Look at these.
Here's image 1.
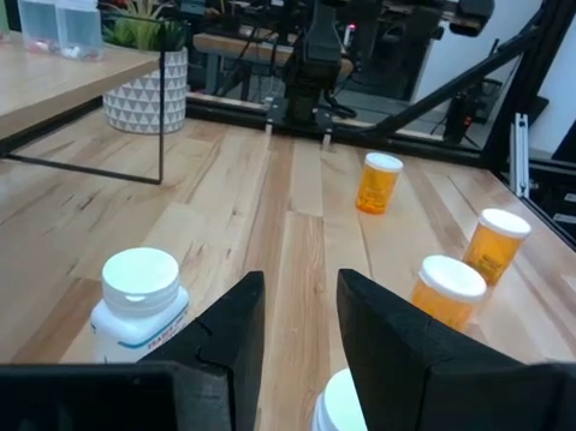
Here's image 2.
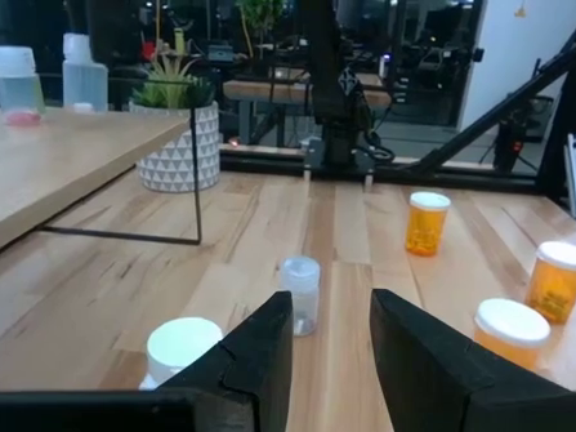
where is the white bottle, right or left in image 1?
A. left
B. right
A
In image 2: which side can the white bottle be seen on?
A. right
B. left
B
